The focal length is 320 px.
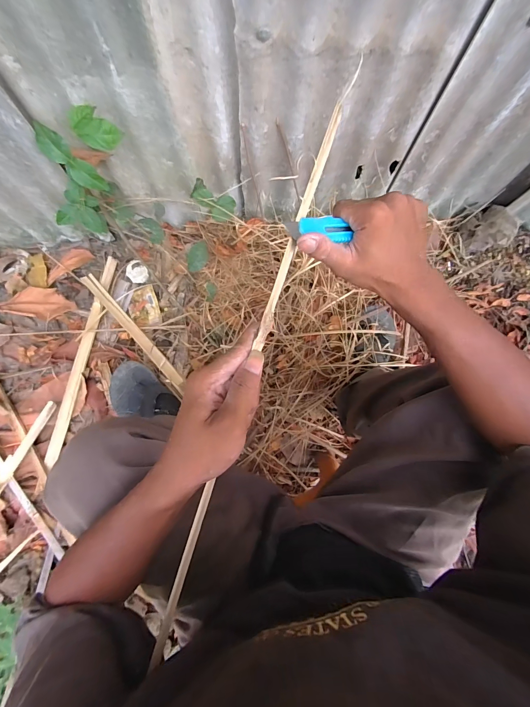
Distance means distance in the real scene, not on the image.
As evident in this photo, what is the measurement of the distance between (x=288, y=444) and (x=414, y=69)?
29.54 inches

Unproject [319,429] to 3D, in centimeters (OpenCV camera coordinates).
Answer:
(13.6, 19.0, 79.7)

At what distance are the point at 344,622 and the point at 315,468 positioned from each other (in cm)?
50.0

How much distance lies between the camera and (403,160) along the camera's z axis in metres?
0.69

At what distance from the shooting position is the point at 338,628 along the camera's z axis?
261 mm

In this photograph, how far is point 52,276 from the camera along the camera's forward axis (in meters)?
0.80

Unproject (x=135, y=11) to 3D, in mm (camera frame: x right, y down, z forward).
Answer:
(-179, -475, 441)

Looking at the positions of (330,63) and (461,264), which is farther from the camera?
(461,264)

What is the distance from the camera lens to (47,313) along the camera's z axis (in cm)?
81.8

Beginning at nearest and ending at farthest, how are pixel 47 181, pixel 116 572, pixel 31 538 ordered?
pixel 116 572 < pixel 47 181 < pixel 31 538

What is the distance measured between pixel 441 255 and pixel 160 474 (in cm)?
89.7

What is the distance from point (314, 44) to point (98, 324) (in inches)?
27.70

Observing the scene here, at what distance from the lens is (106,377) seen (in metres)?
0.77

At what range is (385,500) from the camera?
0.45 metres

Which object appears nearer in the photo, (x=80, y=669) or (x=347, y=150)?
(x=80, y=669)

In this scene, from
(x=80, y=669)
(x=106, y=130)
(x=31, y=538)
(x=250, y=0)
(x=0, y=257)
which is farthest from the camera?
(x=0, y=257)

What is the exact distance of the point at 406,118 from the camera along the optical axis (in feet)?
1.98

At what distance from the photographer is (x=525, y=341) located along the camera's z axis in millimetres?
867

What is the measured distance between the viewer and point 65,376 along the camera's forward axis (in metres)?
0.79

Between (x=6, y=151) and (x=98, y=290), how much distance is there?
305mm

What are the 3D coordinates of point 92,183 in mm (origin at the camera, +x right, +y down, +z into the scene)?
(-308, -303, 568)

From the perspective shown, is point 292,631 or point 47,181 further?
point 47,181

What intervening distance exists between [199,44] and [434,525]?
754 millimetres
